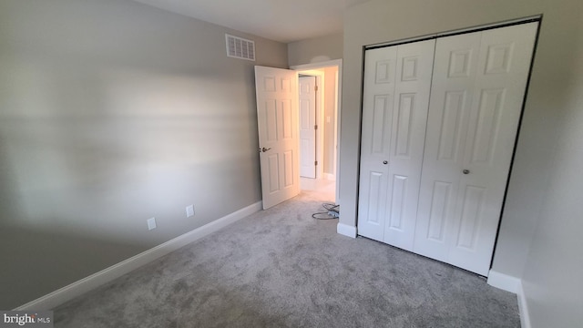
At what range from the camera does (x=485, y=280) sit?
203 centimetres

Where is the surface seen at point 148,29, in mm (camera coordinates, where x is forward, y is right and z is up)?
(2170, -1292, 1217)

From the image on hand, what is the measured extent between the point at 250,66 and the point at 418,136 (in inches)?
85.4

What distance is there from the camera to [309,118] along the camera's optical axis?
4.75 m

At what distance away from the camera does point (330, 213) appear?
11.1 feet

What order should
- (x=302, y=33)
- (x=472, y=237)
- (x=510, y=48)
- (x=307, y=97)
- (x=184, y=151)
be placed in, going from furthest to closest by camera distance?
(x=307, y=97), (x=302, y=33), (x=184, y=151), (x=472, y=237), (x=510, y=48)

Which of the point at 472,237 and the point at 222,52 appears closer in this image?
the point at 472,237

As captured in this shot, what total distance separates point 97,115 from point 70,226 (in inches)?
35.9

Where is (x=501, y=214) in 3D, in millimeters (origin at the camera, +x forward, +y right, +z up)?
(1888, 1655, -398)

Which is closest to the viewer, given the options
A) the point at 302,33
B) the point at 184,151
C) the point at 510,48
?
the point at 510,48

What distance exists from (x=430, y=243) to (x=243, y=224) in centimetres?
212

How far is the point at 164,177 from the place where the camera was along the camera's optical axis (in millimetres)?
2443

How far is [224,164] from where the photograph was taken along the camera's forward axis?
2992 mm

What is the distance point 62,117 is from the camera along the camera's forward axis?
1787 millimetres

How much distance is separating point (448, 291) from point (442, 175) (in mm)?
944

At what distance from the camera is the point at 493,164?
6.14 ft

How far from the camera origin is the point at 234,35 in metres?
2.85

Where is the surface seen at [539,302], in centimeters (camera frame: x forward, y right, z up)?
(144, 149, -83)

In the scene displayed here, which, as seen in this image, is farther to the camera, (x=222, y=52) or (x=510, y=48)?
(x=222, y=52)

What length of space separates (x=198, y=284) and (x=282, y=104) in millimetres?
2477

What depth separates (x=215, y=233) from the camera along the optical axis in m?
2.91

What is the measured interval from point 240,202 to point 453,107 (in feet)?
8.56

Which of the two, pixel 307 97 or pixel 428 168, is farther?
pixel 307 97
